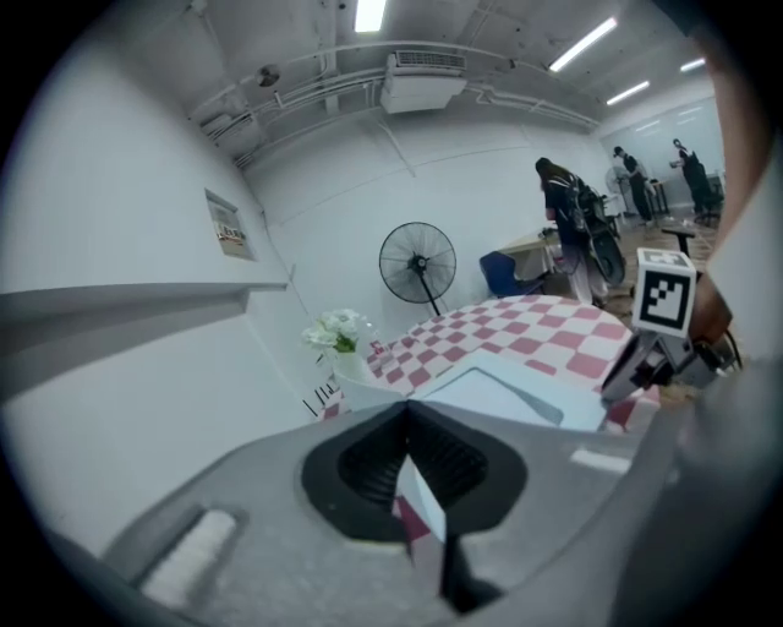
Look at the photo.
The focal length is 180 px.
**Would the fan located at 417,262 make it through a 0.37 m-wide passage? Return a boolean.**
false

